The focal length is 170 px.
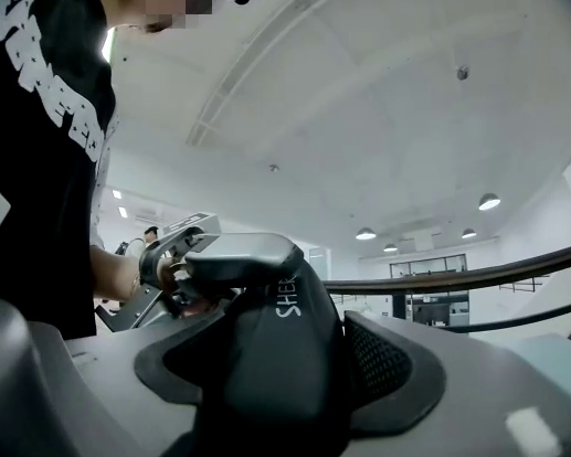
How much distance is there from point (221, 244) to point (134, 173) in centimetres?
397.3

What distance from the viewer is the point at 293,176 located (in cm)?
397.0

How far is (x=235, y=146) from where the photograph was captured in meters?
3.203

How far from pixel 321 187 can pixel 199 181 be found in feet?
9.731

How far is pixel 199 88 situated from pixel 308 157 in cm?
240.4

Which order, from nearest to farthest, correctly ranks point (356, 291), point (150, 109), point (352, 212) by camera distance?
point (356, 291) < point (150, 109) < point (352, 212)

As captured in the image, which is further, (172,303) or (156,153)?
(156,153)

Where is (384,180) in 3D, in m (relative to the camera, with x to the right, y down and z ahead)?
(2.492, -1.206, 3.753)

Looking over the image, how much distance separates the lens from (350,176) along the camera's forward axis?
3.789m

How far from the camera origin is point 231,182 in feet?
11.813

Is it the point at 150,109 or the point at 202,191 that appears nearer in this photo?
the point at 150,109

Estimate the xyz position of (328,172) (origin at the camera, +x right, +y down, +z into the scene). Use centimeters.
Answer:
(101.7, -131.6, 376.3)

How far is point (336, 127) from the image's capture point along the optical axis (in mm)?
2706

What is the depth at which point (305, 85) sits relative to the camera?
205.7 centimetres

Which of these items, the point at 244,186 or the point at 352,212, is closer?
the point at 244,186

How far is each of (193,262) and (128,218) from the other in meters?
7.473

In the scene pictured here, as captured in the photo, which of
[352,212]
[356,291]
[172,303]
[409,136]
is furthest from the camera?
[352,212]

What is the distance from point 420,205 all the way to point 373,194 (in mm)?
1795

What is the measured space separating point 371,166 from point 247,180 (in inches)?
112.75

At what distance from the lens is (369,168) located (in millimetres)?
3488

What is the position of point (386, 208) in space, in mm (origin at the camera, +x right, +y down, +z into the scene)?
(3137, -640, 4747)

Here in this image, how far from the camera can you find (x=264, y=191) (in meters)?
4.063

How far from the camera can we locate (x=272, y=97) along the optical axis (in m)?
2.260
